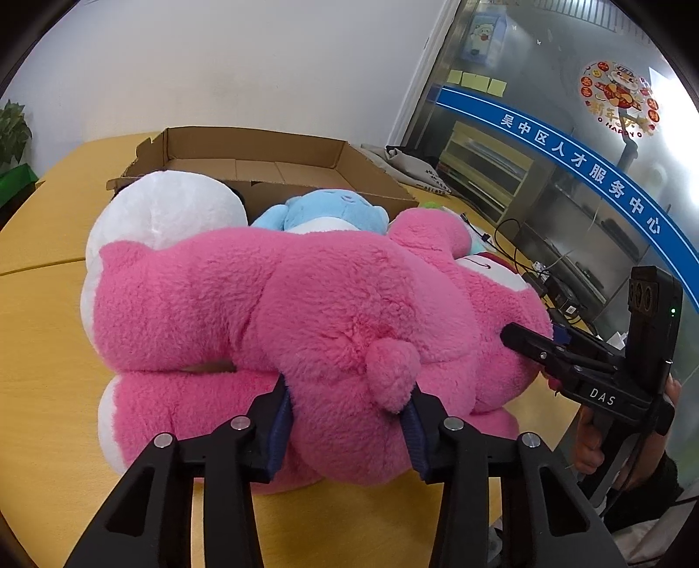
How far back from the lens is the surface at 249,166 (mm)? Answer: roughly 513 millimeters
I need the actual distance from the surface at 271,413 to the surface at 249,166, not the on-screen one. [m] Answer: roughly 0.574 meters
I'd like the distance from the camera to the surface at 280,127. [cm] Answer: roughly 87.3 centimeters
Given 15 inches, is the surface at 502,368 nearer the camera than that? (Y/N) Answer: Y
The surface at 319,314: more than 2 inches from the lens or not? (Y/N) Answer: Y
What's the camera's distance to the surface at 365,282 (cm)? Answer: roughly 10.6 centimeters
